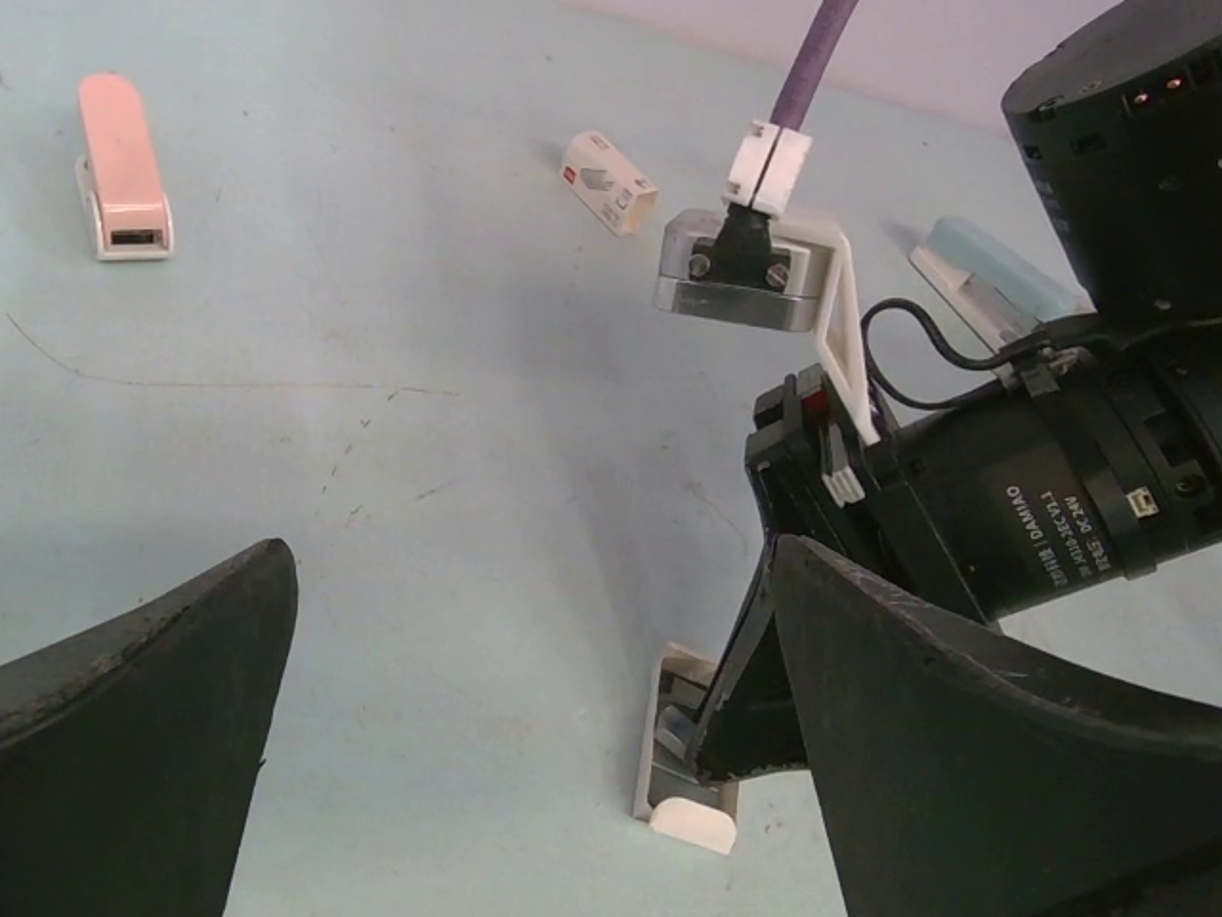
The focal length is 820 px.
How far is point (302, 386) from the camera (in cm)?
31.9
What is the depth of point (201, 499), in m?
0.277
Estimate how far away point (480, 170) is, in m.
0.445
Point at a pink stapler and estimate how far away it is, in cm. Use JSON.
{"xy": [117, 172], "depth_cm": 30.3}
